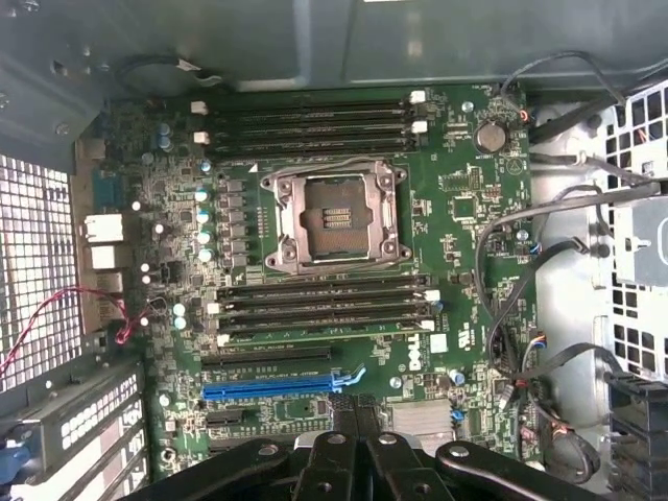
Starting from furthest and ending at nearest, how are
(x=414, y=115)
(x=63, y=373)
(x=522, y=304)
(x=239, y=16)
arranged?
1. (x=522, y=304)
2. (x=414, y=115)
3. (x=63, y=373)
4. (x=239, y=16)

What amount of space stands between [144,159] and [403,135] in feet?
0.60

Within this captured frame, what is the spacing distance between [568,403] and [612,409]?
2.19 inches

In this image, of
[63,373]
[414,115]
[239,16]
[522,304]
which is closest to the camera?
[239,16]

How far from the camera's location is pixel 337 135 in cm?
28.7

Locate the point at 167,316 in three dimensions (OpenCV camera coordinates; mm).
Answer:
(-117, 43, 289)

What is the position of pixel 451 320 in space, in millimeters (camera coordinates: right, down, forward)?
(86, 48, 297)

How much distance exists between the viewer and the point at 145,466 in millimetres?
285

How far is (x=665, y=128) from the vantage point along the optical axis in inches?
10.27

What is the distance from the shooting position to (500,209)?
0.30 meters

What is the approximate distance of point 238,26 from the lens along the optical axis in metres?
0.21

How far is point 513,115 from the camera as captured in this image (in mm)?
296

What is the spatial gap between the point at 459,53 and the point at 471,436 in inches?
10.35

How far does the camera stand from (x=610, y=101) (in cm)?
30.3

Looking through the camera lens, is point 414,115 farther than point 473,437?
No

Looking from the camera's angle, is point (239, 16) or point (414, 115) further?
point (414, 115)

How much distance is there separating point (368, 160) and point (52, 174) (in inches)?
7.67

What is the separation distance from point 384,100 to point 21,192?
0.22 metres

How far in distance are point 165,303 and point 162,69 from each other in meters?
0.15

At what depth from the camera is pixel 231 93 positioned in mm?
286

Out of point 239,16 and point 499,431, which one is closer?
point 239,16

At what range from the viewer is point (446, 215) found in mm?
296

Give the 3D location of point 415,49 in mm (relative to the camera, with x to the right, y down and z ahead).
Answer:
(49, -122, 242)
